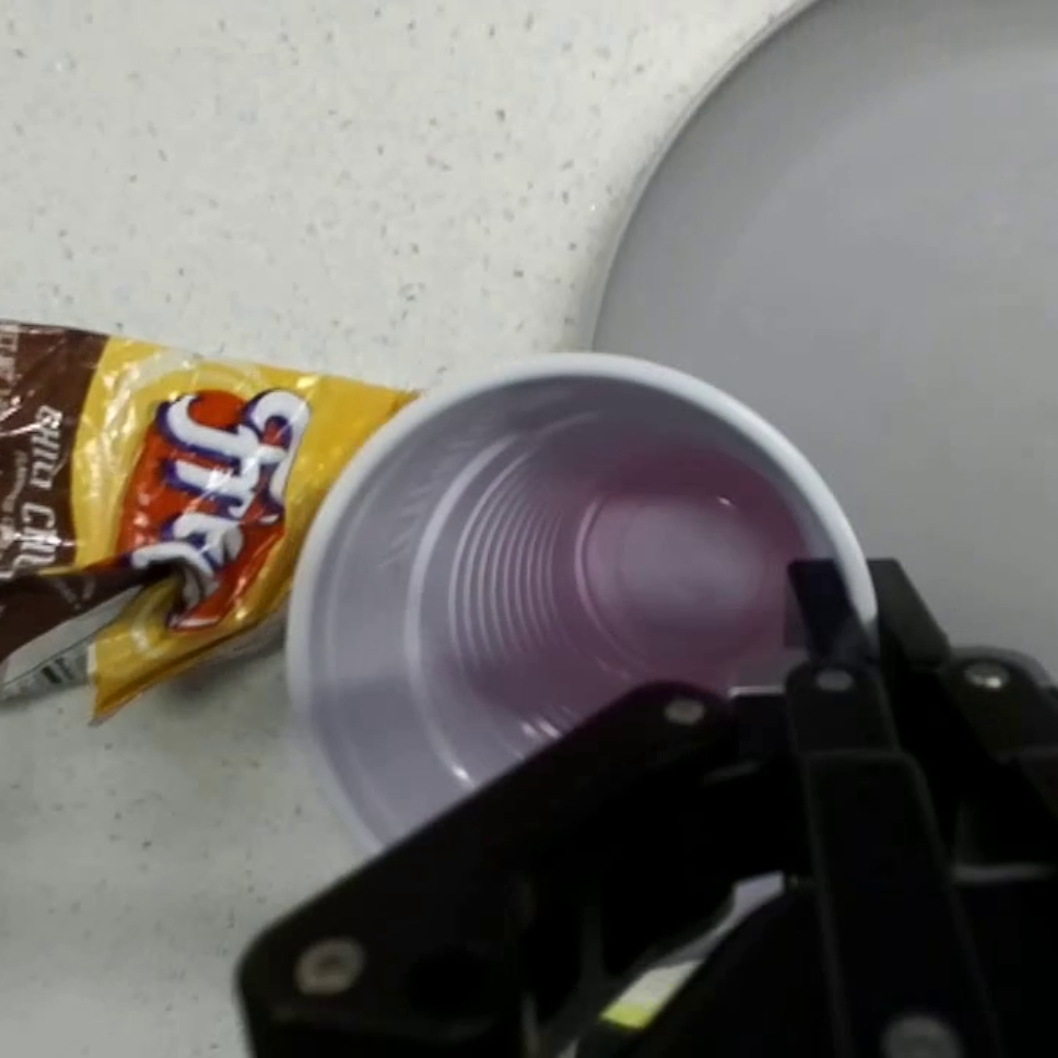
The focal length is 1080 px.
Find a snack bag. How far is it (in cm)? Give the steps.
Pixel: (146, 460)
Edges: (122, 704), (185, 354)
Apparent size = sqrt((185 - 122)^2 + (704 - 354)^2) = 356 px
Actual size ≈ 9.7 cm
Depth = focal length * actual size / apparent size = 1080 * 9.7 / 356 = 29.4 cm
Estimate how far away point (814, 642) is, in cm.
14.2
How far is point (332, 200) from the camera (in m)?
0.307
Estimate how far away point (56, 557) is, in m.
0.289
